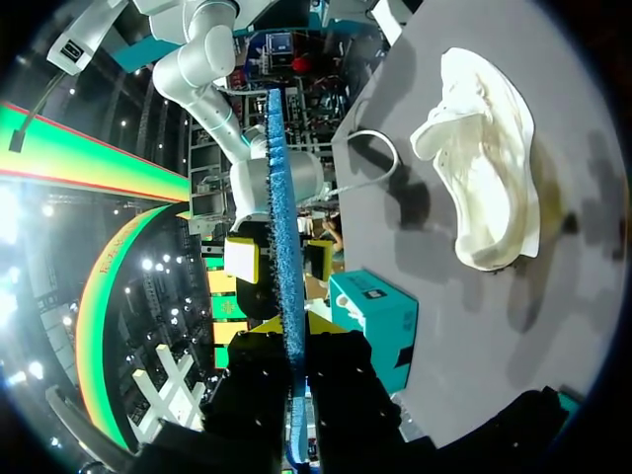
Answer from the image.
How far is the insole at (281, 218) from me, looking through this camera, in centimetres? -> 7.0 cm
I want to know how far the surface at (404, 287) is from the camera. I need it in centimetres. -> 48.9 cm
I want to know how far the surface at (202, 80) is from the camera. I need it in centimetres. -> 30.3 cm
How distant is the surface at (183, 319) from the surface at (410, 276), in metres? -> 6.346 m
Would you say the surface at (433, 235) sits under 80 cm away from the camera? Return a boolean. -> true
